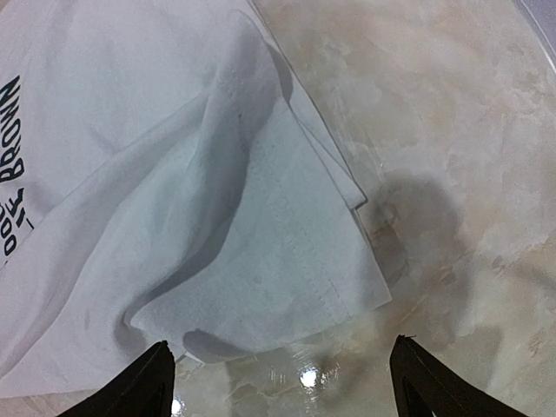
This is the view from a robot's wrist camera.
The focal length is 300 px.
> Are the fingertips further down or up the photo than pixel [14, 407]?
Up
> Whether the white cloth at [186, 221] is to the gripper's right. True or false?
False
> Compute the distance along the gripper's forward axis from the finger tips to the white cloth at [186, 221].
1.8 inches
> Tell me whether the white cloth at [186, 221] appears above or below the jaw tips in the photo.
Above
